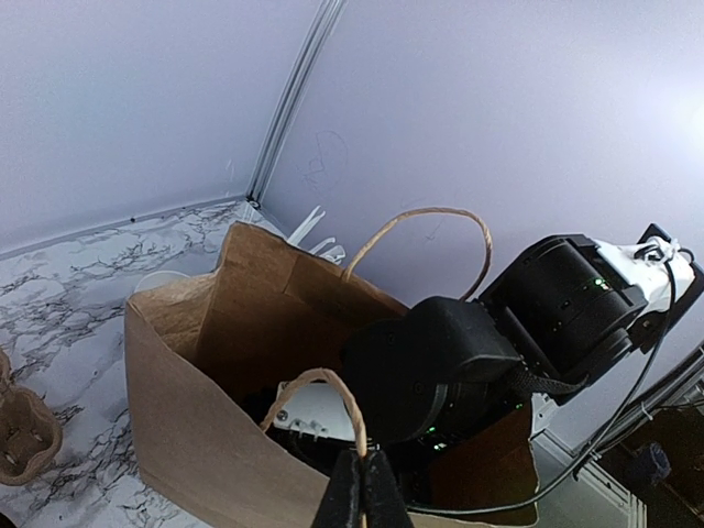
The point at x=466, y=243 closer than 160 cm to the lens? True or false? True
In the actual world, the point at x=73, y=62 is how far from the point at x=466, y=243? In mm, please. The point at x=466, y=243 lies at a distance from the point at x=73, y=62 of about 755 mm.
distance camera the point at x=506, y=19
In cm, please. The point at x=506, y=19 sits 52.2 cm from the camera.
